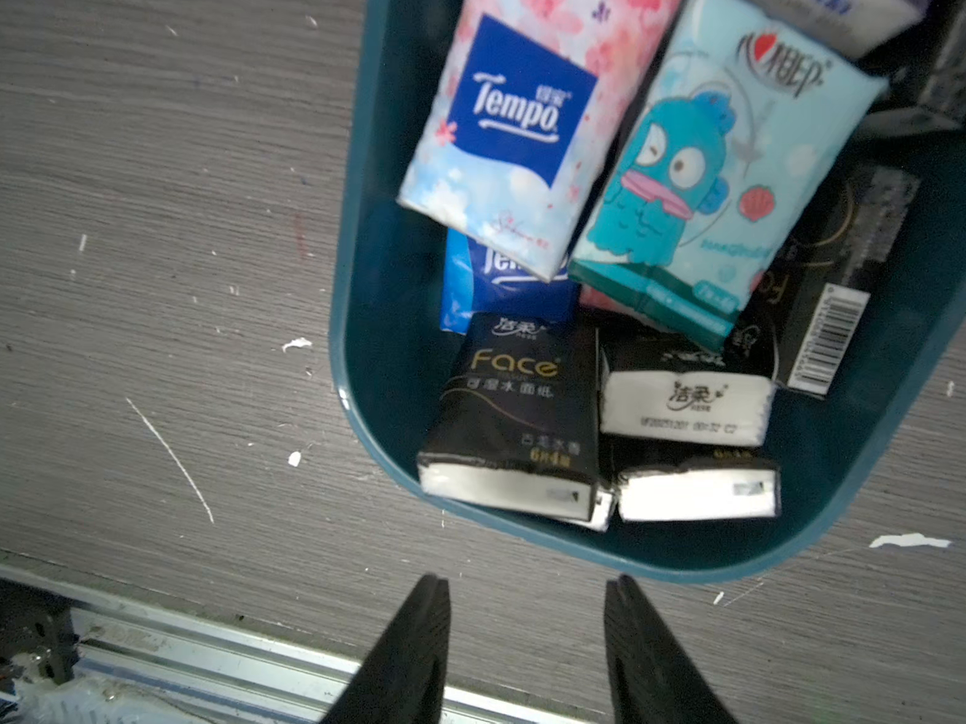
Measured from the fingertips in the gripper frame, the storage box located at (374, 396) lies 5.6 cm to the left, 1.5 cm up and 5.6 cm forward.
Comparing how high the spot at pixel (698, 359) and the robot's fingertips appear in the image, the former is higher.
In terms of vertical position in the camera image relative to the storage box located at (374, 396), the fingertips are further down.
